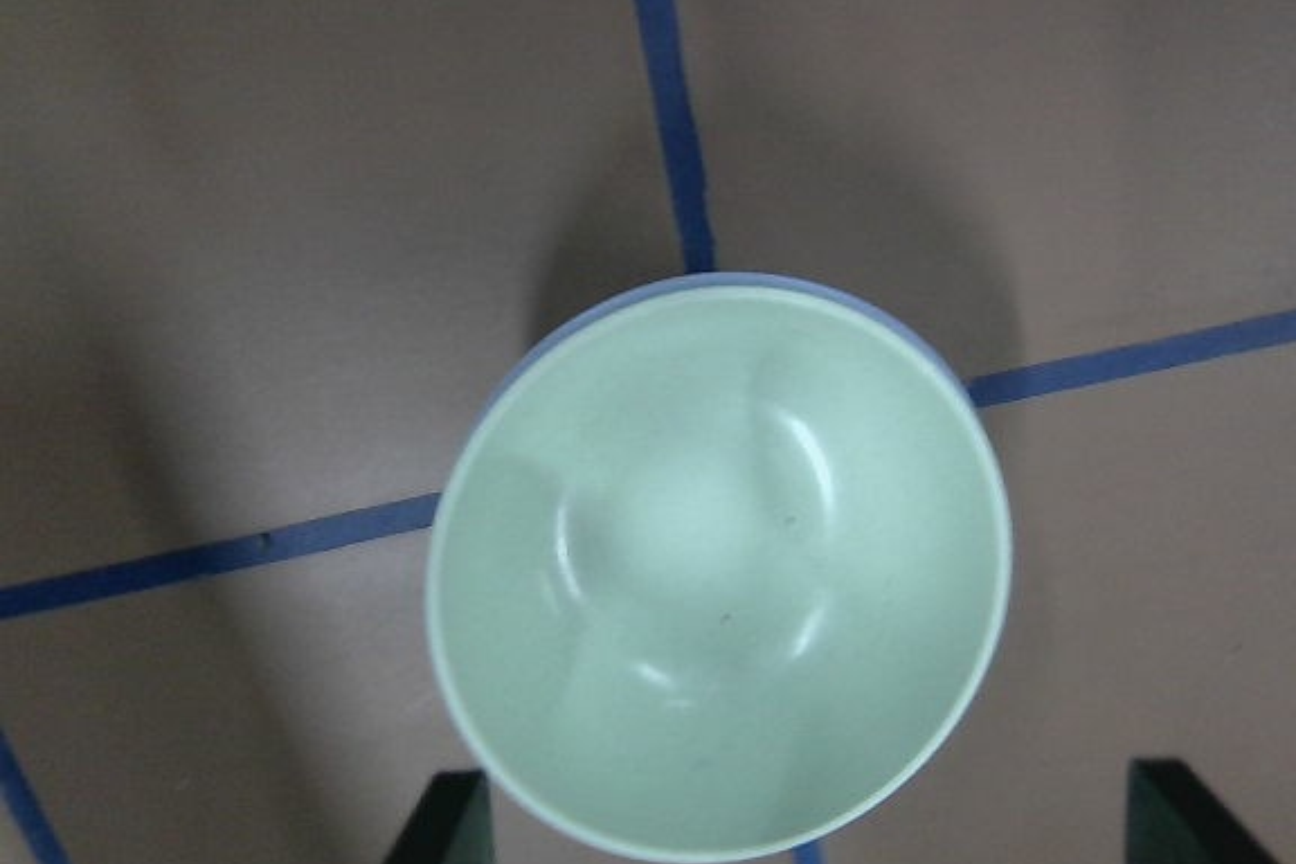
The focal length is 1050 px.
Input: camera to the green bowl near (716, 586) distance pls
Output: Around 30.7cm.
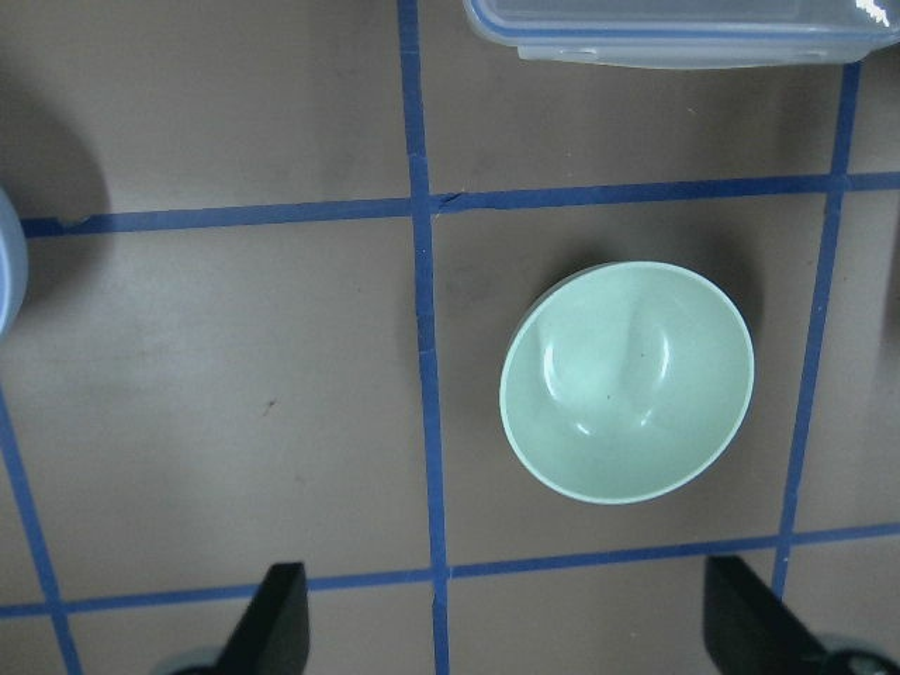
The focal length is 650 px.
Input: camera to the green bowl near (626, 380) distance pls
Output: Around 39.3cm.
